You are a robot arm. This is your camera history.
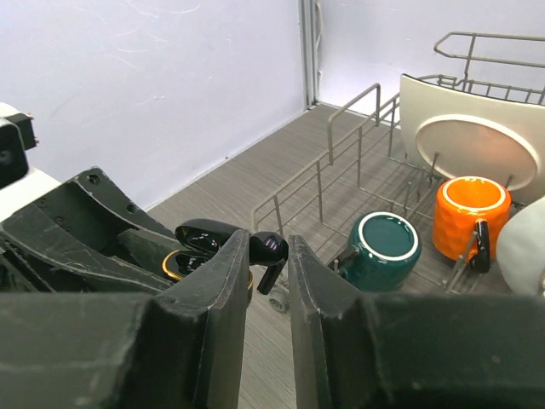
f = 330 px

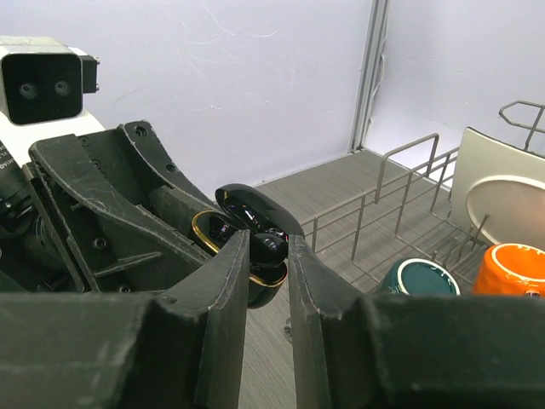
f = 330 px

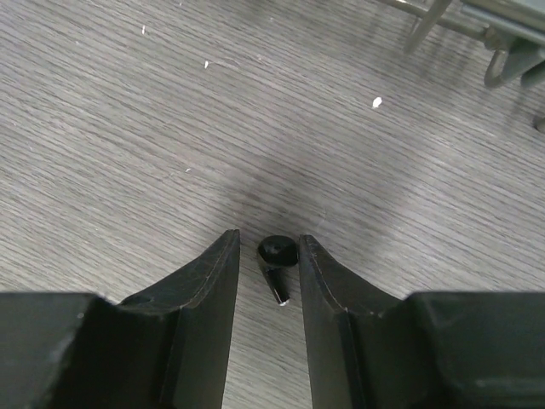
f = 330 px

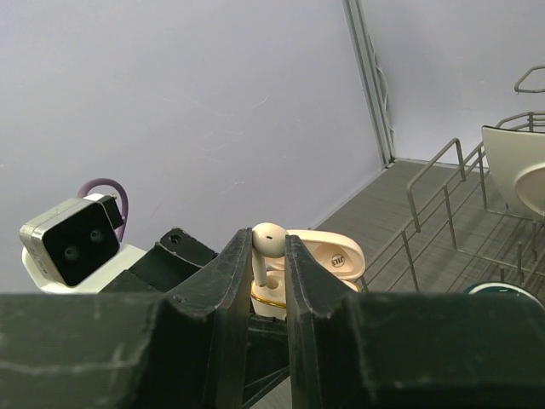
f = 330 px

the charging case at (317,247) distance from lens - 161 mm.
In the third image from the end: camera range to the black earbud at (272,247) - 141 mm.
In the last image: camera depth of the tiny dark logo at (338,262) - 161 mm.
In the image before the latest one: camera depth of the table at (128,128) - 157 mm.
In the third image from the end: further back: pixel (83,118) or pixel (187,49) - Pixel (187,49).
